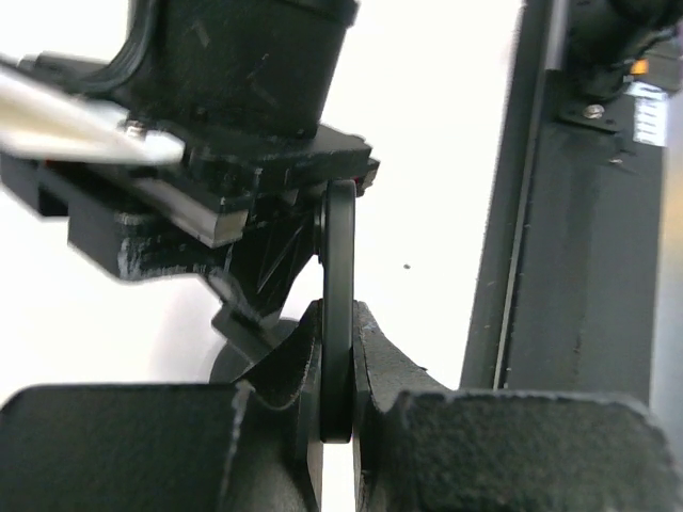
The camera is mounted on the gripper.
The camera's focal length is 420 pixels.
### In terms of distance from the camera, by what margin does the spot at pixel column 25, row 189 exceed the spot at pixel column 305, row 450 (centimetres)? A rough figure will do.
Approx. 4cm.

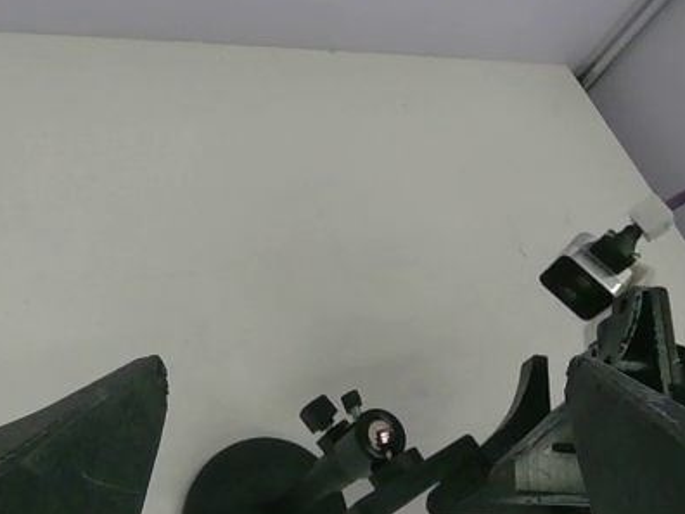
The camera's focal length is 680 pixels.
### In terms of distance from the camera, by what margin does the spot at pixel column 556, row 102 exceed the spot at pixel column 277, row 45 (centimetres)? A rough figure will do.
Approx. 17cm.

